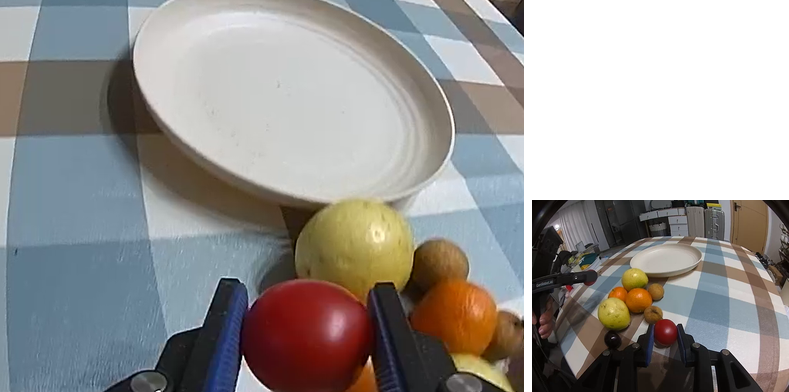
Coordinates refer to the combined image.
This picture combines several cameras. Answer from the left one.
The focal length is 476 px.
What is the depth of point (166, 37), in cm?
27.2
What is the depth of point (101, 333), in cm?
16.5
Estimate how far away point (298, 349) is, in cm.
10.3
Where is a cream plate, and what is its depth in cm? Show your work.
Location: (292, 89)
Edge pixels: (133, 42), (451, 155)
Size in pixels = √((451 - 133)² + (155 - 42)²) = 337 px
Real size ≈ 19.3 cm
Depth = focal length × real size / size in pixels = 476 × 19.3 / 337 = 27.3 cm
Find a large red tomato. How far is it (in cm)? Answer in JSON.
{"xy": [307, 340], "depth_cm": 10.3}
